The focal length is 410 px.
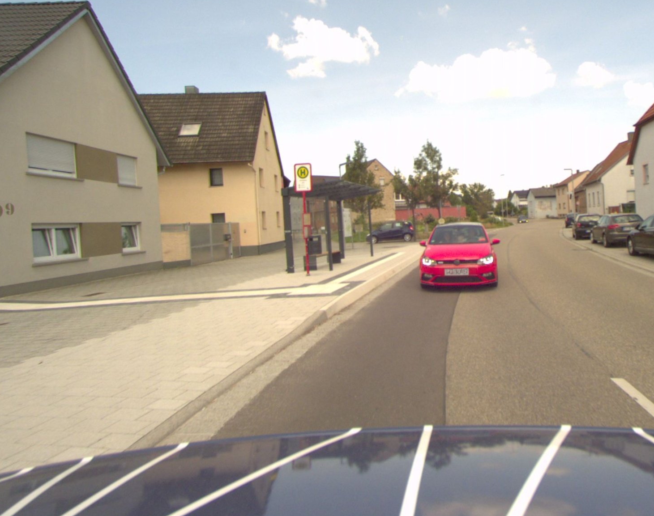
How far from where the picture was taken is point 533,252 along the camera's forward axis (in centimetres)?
1525

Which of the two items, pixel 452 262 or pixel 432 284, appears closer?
pixel 452 262

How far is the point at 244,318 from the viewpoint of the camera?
7.53 meters

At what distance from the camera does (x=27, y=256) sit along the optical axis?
44.4ft

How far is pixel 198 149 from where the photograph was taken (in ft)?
82.7

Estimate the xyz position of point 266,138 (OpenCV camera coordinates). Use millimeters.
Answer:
(-3569, -7919, 28065)

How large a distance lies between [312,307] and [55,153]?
1107cm

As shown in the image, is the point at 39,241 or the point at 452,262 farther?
the point at 39,241

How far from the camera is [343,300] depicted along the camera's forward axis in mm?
7944

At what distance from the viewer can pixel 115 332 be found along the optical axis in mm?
7828

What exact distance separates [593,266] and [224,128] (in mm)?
22029

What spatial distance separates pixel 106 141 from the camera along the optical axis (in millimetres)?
16361

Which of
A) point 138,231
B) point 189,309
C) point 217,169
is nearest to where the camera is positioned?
point 189,309

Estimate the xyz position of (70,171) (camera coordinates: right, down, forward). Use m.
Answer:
(-7.63, -2.84, 15.03)

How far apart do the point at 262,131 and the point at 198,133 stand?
14.8 ft

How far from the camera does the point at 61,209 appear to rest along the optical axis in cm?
1460

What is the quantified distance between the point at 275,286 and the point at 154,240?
972 centimetres

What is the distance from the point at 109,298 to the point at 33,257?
10.1ft

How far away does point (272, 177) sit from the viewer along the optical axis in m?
28.5

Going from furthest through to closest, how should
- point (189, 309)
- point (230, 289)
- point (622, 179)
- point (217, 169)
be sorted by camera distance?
point (622, 179) → point (217, 169) → point (230, 289) → point (189, 309)

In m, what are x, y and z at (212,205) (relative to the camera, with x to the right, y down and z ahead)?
(-5.99, -3.13, 25.29)

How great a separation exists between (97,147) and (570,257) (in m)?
16.8
